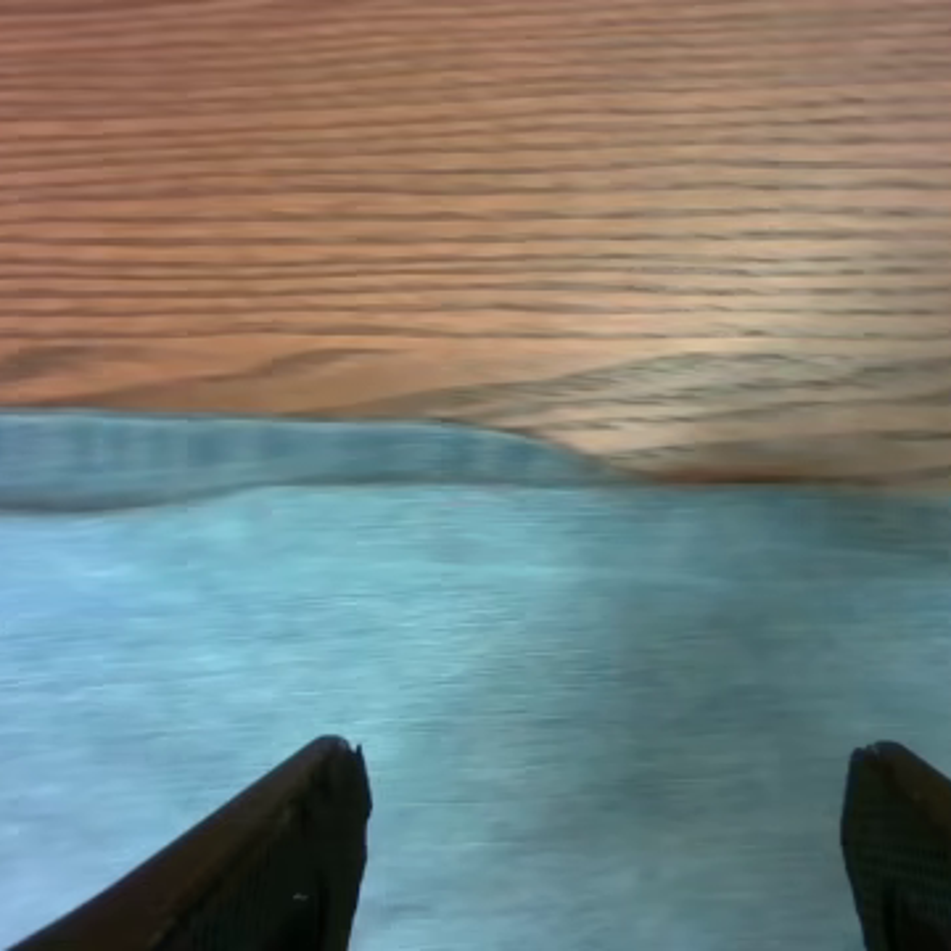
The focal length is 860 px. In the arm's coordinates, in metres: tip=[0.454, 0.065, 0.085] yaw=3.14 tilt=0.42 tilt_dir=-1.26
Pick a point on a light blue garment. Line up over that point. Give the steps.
Light blue garment: pixel (606, 656)
Spot straight below the gripper: (662, 620)
Gap right in the image ≈ -0.013 m
Gap up in the image ≈ -0.008 m
Image right, in the arm's axes = (cos(yaw), sin(yaw)) = (cos(3.14), sin(3.14)) = (-1.000, 0.002)
Image up, in the arm's axes = (-sin(yaw), cos(yaw)) = (-0.002, -1.000)
Move = gap right × image right + gap up × image up = -0.013 × (-1.000, 0.002) + (-0.008) × (-0.002, -1.000) = (0.013, 0.008) m
New position = tip + move = (0.454, 0.065) + (0.013, 0.008) = (0.467, 0.073) m
Distance to move = √(0.013² + 0.008²) = 0.015 m
Already lined up (within 0.02 m)? 0.015 < 0.02, so yes
